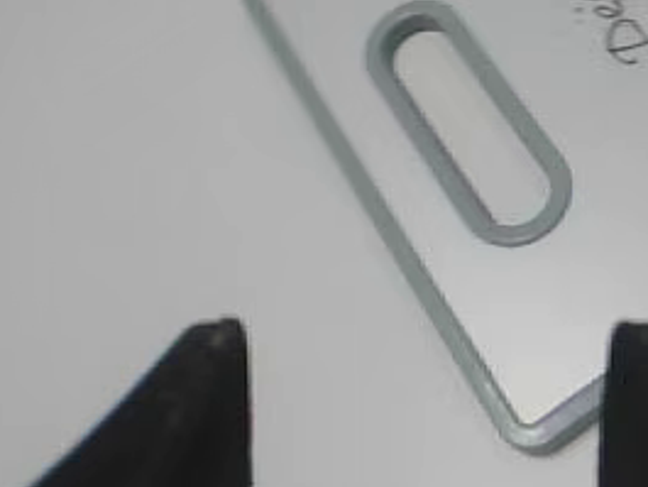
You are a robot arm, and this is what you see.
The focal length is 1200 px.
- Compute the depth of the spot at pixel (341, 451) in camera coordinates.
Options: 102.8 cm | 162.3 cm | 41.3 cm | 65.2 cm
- 41.3 cm
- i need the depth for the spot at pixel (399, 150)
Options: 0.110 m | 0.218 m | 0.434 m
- 0.434 m
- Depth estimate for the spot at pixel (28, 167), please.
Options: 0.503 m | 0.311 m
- 0.503 m
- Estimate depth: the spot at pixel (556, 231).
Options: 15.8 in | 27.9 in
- 15.8 in
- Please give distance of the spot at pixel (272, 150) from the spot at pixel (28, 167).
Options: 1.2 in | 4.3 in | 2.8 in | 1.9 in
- 4.3 in
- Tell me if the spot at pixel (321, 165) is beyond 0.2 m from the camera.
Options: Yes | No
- Yes
